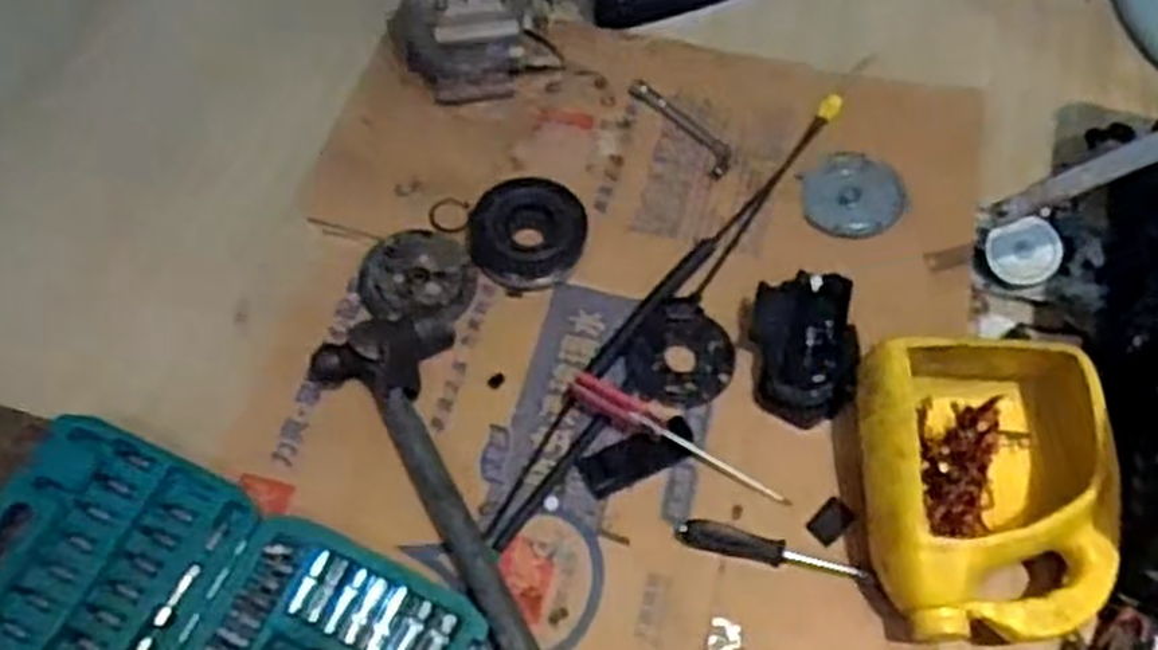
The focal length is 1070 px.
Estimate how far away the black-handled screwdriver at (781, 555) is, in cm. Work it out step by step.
Edges: (675, 529), (871, 576)
Real size parallel to the image plane ≈ 15.8 cm
Apparent size = √((871 − 675)² + (576 − 529)²) = 202 px
Depth = focal length × real size ÷ apparent size = 1070 × 15.8 ÷ 202 = 83.7 cm
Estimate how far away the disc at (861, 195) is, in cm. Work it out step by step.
Edges: (800, 195), (908, 195)
Real size parallel to the image plane ≈ 10.6 cm
Apparent size = 908 − 800 = 108 px
Depth = focal length × real size ÷ apparent size = 1070 × 10.6 ÷ 108 = 105.0 cm
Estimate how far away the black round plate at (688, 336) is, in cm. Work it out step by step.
Edges: (681, 296), (682, 409)
Real size parallel to the image plane ≈ 10.0 cm
Apparent size = √((682 − 681)² + (409 − 296)²) = 113 px
Depth = focal length × real size ÷ apparent size = 1070 × 10.0 ÷ 113 = 94.7 cm
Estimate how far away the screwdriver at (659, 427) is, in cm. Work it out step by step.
Edges: (567, 390), (789, 501)
Real size parallel to the image plane ≈ 20.7 cm
Apparent size = √((789 − 567)² + (501 − 390)²) = 248 px
Depth = focal length × real size ÷ apparent size = 1070 × 20.7 ÷ 248 = 89.3 cm
